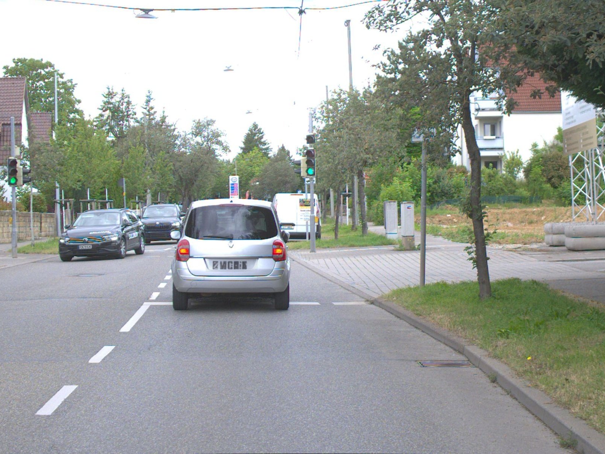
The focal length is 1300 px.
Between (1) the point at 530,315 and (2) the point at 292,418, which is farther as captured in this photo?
(1) the point at 530,315

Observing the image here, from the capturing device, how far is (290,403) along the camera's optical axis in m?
9.83

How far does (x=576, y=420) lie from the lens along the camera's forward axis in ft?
28.2

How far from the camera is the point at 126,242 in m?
37.2

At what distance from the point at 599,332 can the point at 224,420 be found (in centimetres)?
481

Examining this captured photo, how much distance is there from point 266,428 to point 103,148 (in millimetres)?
50212

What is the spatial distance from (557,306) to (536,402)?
5.75 metres

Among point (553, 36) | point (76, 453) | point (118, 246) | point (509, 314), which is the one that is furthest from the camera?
point (118, 246)

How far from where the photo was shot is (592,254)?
31.1 metres

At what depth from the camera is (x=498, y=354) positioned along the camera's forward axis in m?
12.2

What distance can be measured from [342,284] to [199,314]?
7.57 metres

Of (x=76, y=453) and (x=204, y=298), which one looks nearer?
(x=76, y=453)

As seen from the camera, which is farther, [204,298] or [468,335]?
[204,298]

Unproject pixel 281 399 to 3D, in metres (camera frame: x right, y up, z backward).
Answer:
(-0.17, -1.32, -10.04)

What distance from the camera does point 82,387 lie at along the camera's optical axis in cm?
1073

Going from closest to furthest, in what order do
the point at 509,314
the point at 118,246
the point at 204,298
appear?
1. the point at 509,314
2. the point at 204,298
3. the point at 118,246

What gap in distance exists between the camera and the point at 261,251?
1739 cm

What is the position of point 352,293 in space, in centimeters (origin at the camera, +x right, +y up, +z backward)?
(84, -111, -2184)

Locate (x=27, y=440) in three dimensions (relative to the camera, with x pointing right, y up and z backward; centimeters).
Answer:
(-176, -135, -825)

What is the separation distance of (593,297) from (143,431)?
9.76 metres

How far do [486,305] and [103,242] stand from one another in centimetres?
2217

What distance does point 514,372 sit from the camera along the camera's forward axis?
11078 mm

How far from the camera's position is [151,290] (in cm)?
2209
